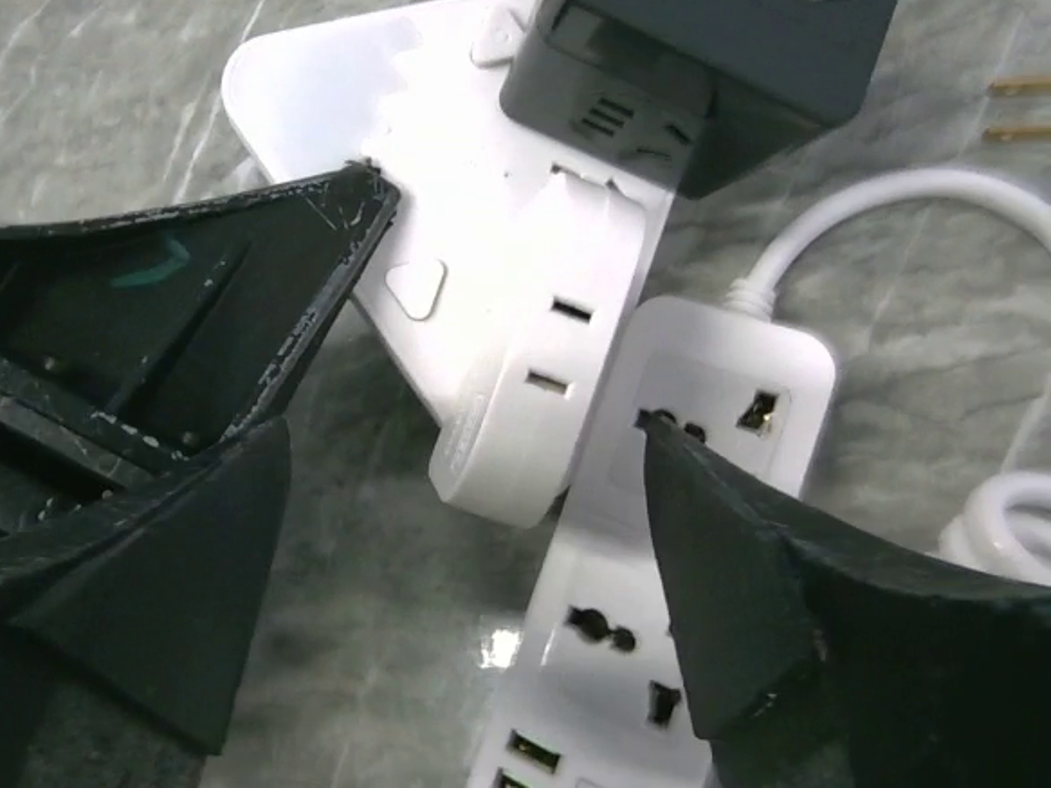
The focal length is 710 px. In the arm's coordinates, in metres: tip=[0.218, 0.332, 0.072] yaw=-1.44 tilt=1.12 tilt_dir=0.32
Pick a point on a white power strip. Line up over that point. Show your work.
White power strip: at (592, 714)
Going straight down, the gripper lands at: (462, 439)
Offset right in the picture ~ 0.018 m
Offset up in the picture ~ -0.060 m
Picture right, in the arm's axes = (cos(yaw), sin(yaw)) = (cos(-1.44), sin(-1.44)) = (0.130, -0.991)
Picture up, in the arm's axes = (-sin(yaw), cos(yaw)) = (0.991, 0.130)
Move = offset right * picture right + offset up * picture up = 0.018 * (0.130, -0.991) + (-0.060) * (0.991, 0.130) = (-0.057, -0.026) m
Goal = tip + move = (0.218, 0.332) + (-0.057, -0.026) = (0.161, 0.306) m
Length of the move = sqrt((-0.057)**2 + (-0.026)**2) = 0.063 m
Lined up already (within 0.02 m)? 0.063 >= 0.02, so no
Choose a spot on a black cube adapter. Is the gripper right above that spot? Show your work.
Black cube adapter: at (693, 49)
Going straight down, the gripper lands at: (462, 439)
Offset right in the picture ~ 0.053 m
Offset up in the picture ~ 0.063 m
Picture right, in the arm's axes = (cos(yaw), sin(yaw)) = (cos(-1.44), sin(-1.44)) = (0.130, -0.991)
Picture up, in the arm's axes = (-sin(yaw), cos(yaw)) = (0.991, 0.130)
Move = offset right * picture right + offset up * picture up = 0.053 * (0.130, -0.991) + 0.063 * (0.991, 0.130) = (0.069, -0.044) m
Goal = tip + move = (0.218, 0.332) + (0.069, -0.044) = (0.287, 0.288) m
Length of the move = sqrt(0.069**2 + (-0.044)**2) = 0.082 m
Lined up (within 0.02 m)? 0.082 >= 0.02, so no
